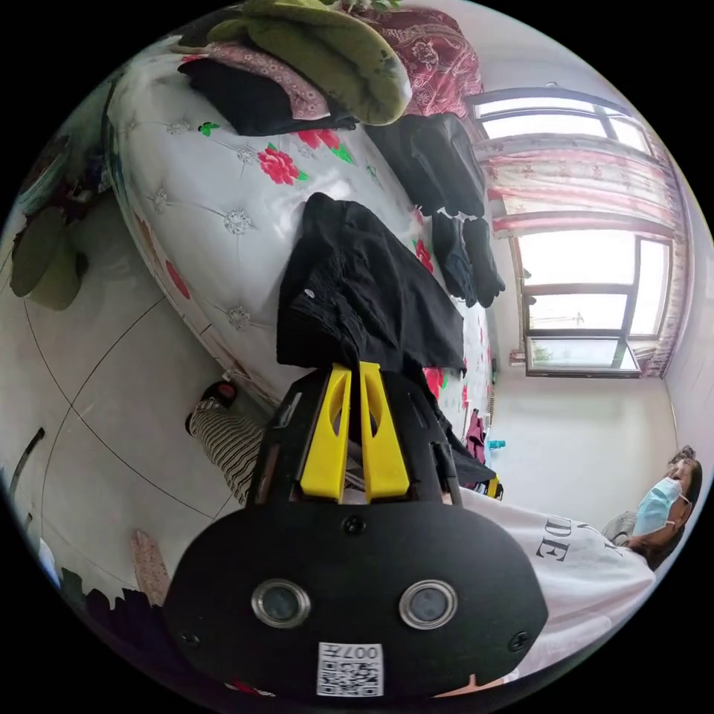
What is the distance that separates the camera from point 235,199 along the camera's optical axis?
16.6 cm

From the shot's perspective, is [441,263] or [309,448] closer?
[309,448]

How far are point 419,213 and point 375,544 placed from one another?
790mm

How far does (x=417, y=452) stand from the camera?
72 millimetres

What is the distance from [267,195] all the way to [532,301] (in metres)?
2.583

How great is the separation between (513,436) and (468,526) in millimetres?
2433

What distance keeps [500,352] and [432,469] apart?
8.620ft

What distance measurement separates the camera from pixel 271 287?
8.47 inches

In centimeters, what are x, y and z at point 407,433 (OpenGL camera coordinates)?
(1.9, -2.8, -8.0)

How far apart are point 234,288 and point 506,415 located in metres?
2.563

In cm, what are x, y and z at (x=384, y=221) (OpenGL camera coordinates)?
(5.8, 32.3, -41.2)

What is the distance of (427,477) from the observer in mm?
63

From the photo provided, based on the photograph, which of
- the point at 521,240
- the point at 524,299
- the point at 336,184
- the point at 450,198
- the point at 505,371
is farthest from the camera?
the point at 505,371

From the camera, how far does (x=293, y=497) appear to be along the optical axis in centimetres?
5.8

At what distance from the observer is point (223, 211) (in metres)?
0.160

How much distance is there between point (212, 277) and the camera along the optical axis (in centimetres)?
17.8

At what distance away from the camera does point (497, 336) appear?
79.07 inches

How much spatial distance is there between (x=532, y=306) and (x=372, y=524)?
270.2 centimetres

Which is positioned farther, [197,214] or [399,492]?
[197,214]

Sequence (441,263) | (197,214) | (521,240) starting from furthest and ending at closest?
1. (521,240)
2. (441,263)
3. (197,214)

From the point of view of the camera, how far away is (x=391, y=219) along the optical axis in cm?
43.5

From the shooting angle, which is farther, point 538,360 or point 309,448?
point 538,360

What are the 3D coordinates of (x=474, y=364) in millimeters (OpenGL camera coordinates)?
(729, -6, -1214)
